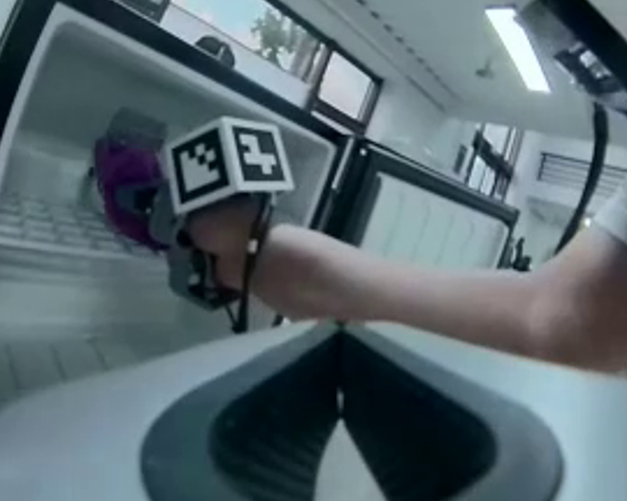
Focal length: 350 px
What distance separates the surface at (240, 233) from the surface at (528, 221)? Roughly is fine.
=> 4.6 metres
Say the depth of the surface at (184, 191). Roughly is fine.
=> 0.3 metres
Is the surface at (407, 107) at less than 8 metres from the camera? True or false?
=> true
What's the camera's distance to the surface at (240, 233)? Roughly is fine.
=> 0.3 metres
Along the viewing direction, how far away is the surface at (358, 19)? Roughly is fine.
=> 2.8 metres
Tell me the distance from the viewpoint to the surface at (519, 195). Roughly is fine.
=> 3.9 metres
Looking at this photo, what's the depth of the surface at (528, 221)? Roughly is fine.
=> 4.0 metres
How far is the surface at (519, 195) located from the surface at (184, 191)? Roughly is fine.
=> 4.5 metres
